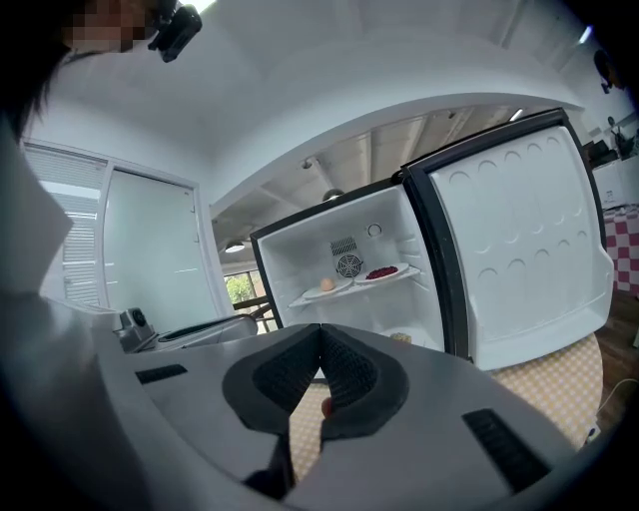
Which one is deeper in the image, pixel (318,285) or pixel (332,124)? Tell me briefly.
Out of pixel (332,124) and pixel (318,285), the one further from the camera is pixel (332,124).
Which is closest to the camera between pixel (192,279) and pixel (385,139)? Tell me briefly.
The nearer to the camera, of pixel (192,279) and pixel (385,139), is pixel (192,279).
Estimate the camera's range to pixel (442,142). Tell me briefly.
From where the picture was taken, pixel (442,142) is about 288.3 centimetres away.
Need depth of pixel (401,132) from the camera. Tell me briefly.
The distance between the lens and pixel (401,132) is 274.5 centimetres.
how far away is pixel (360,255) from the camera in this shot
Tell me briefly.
In camera coordinates, pixel (360,255) has a depth of 51.3 centimetres.
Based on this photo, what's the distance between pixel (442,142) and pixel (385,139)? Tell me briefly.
Going straight from pixel (442,142) to pixel (385,139) covers 177.0 centimetres.
